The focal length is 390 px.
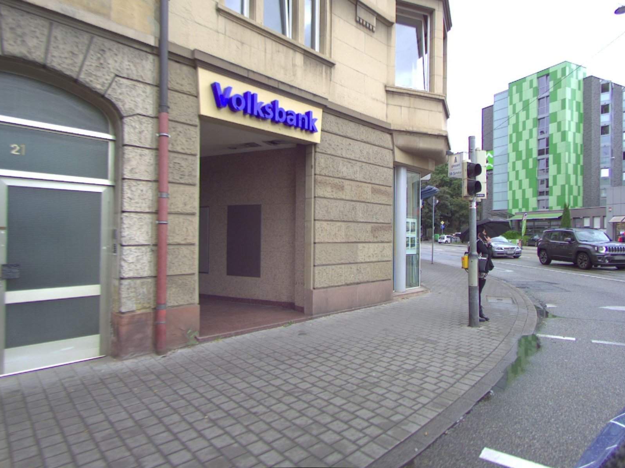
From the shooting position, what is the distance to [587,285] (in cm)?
1093

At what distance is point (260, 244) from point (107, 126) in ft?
12.1

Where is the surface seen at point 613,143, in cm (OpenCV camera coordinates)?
(3802, -1106, 4900)

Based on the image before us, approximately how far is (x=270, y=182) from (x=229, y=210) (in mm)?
1086

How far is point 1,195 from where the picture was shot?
406 cm

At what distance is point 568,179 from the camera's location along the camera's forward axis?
4821cm

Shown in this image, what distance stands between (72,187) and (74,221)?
39 cm

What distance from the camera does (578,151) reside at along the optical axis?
1926 inches

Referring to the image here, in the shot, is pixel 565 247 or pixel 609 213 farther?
pixel 609 213

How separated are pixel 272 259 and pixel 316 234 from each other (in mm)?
1284

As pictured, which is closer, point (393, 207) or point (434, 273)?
point (393, 207)

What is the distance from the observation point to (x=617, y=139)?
51.1 meters

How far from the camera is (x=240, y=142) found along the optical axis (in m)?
7.26

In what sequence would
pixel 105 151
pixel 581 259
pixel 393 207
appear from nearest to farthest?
1. pixel 105 151
2. pixel 393 207
3. pixel 581 259

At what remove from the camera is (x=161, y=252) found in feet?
15.7

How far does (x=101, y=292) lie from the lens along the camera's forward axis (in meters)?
4.70

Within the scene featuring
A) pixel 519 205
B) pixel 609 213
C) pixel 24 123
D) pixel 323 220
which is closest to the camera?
pixel 24 123

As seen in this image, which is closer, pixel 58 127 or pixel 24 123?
pixel 24 123

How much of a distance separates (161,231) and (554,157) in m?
56.4

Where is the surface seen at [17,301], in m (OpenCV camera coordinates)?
(-3.15, 0.70, 4.14)

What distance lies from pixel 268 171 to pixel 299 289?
7.66ft

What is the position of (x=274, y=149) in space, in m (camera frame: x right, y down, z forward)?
(-0.76, -1.59, 7.59)

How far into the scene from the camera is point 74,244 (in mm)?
4496
